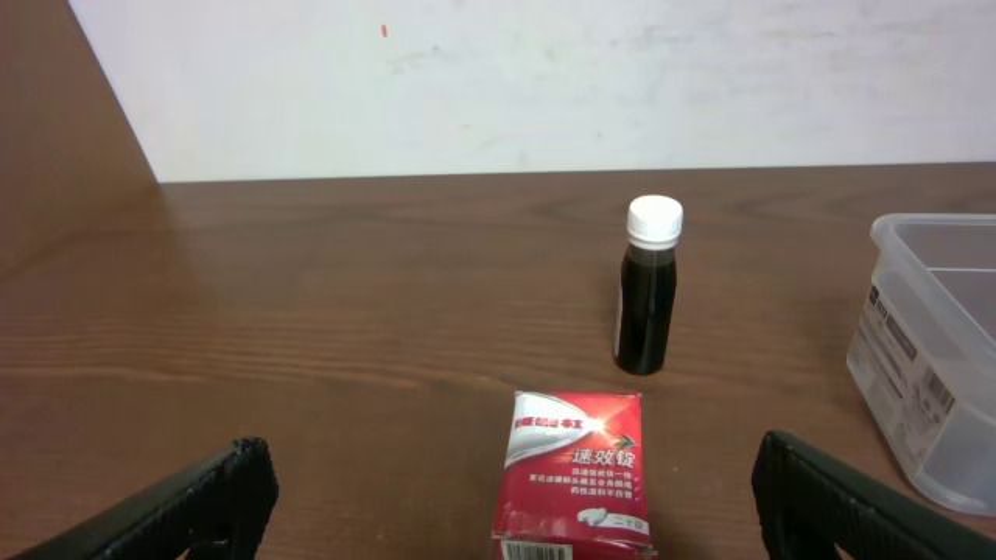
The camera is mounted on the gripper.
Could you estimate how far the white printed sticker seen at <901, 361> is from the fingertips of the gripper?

255 mm away.

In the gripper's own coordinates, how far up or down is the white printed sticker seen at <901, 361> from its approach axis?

It's 74 mm down in the gripper's frame.

